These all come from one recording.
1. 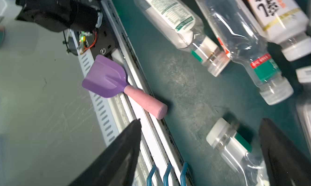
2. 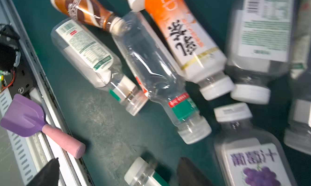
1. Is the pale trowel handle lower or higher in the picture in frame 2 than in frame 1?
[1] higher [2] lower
2
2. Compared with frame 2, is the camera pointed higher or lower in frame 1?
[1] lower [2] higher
1
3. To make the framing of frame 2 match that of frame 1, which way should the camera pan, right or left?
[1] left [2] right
1
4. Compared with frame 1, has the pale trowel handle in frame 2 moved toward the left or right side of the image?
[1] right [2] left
2
